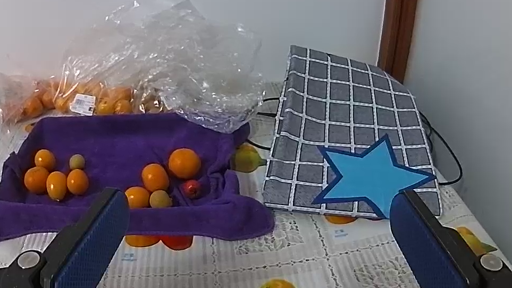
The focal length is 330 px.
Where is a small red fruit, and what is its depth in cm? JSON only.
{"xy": [190, 187], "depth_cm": 39.9}
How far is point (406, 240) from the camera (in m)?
0.094
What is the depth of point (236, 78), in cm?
52.2
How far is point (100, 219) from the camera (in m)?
0.085
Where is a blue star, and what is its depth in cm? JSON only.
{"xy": [370, 175], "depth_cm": 42.5}
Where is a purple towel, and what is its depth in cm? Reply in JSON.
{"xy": [116, 144], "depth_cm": 49.1}
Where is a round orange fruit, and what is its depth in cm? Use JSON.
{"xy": [184, 161], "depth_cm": 42.3}
